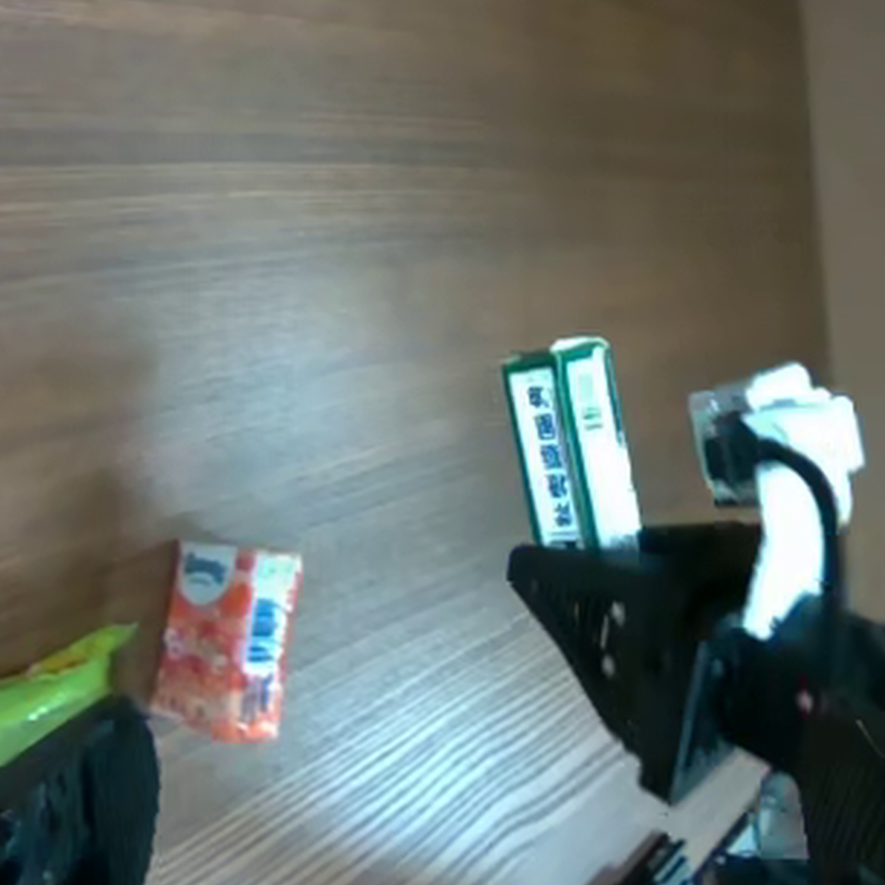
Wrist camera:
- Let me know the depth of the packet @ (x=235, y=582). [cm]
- The packet @ (x=235, y=582) sits about 36.1 centimetres away.
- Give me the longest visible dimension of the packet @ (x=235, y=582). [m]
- Looks like 0.072 metres.
